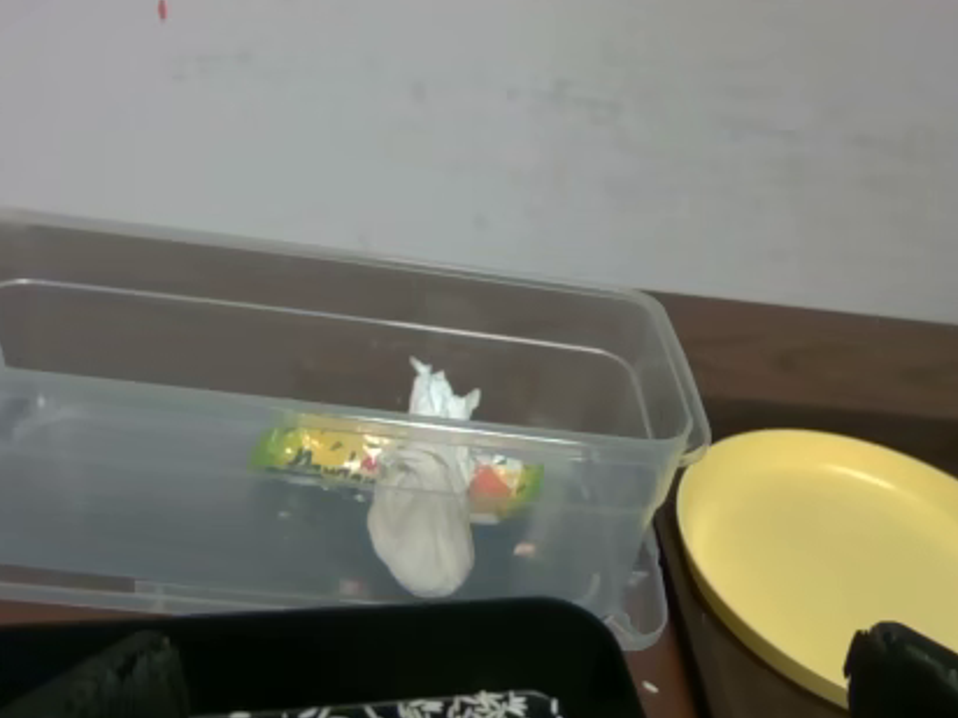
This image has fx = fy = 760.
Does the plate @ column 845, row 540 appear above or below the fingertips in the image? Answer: Above.
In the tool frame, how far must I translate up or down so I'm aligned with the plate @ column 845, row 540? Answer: Down 6.1 inches.
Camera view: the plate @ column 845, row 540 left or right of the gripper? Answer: right
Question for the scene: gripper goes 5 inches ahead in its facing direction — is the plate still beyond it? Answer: Yes.
